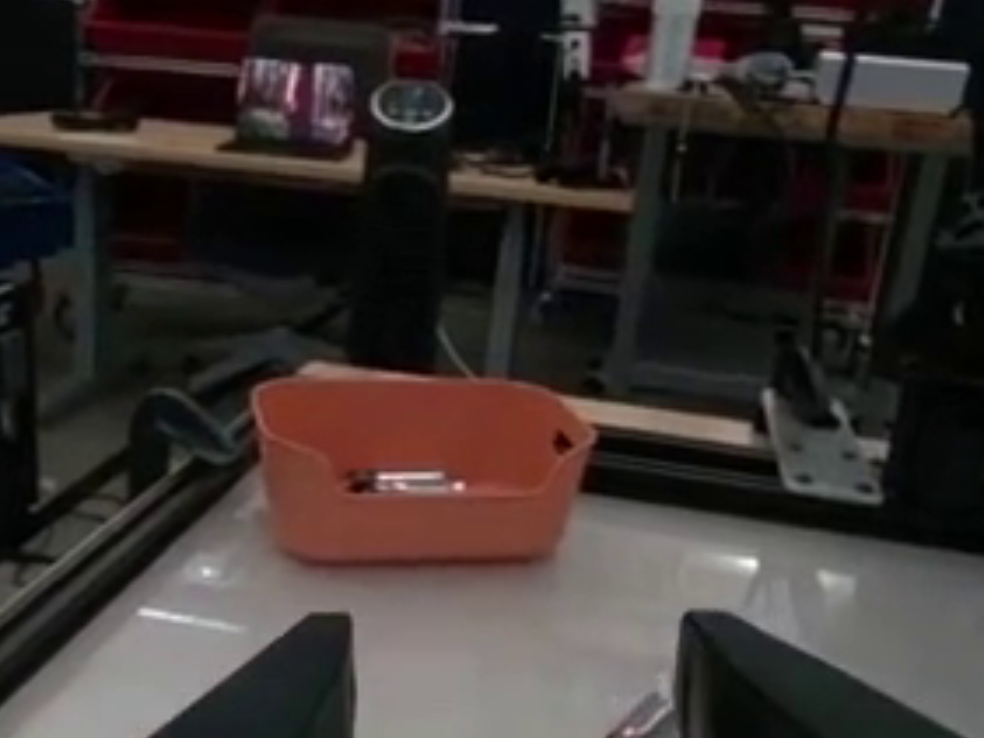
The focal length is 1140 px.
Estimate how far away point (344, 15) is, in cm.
359.4
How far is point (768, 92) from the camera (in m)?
2.44
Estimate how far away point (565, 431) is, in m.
0.56
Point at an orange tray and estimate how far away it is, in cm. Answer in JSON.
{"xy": [484, 431], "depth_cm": 59.1}
